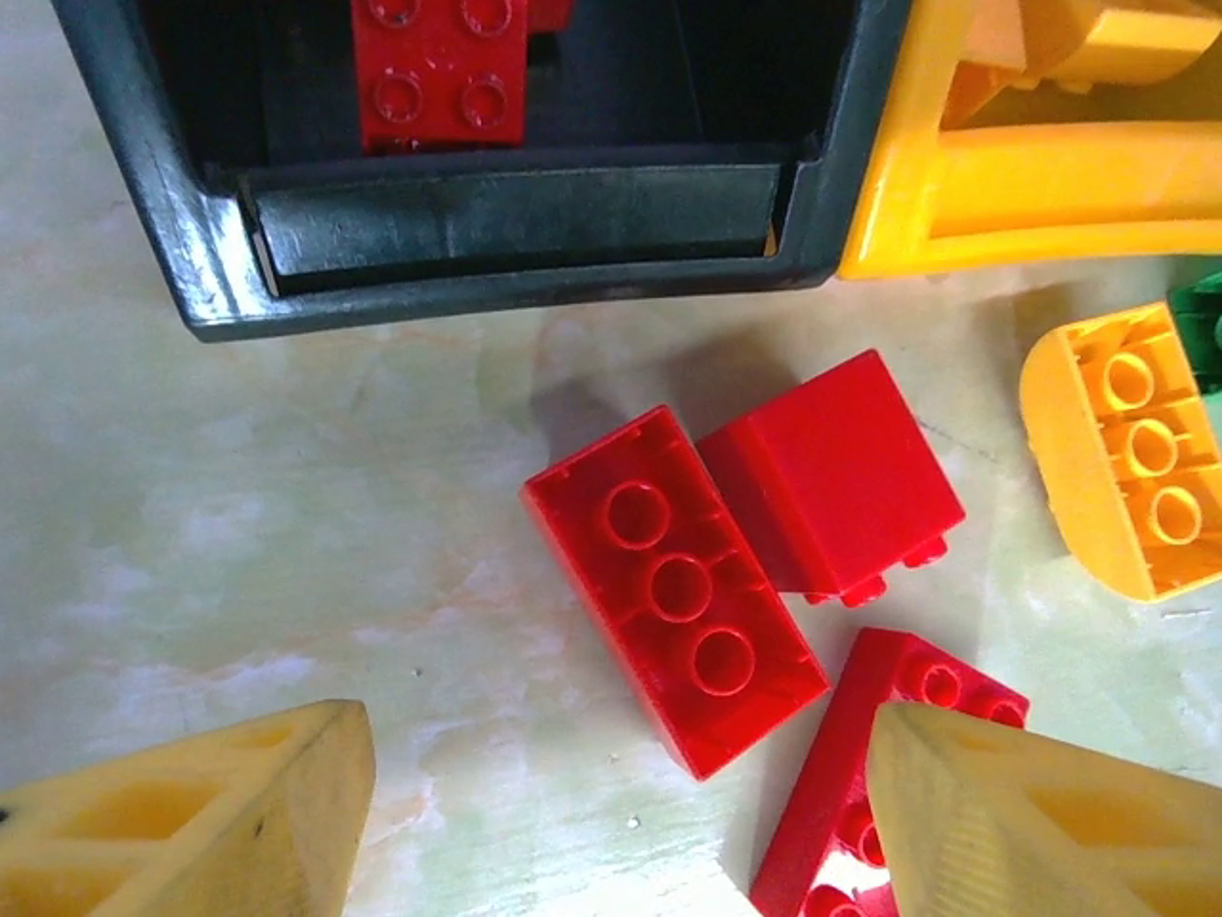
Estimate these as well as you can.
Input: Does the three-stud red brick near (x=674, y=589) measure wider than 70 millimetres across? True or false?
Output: False
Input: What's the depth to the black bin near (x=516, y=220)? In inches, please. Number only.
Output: 5.1
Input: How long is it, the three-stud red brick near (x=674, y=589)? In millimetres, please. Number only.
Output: 63
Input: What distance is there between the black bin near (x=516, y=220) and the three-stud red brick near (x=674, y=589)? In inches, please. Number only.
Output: 2.9
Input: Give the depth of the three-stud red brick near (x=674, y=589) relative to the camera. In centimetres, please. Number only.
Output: 14.5
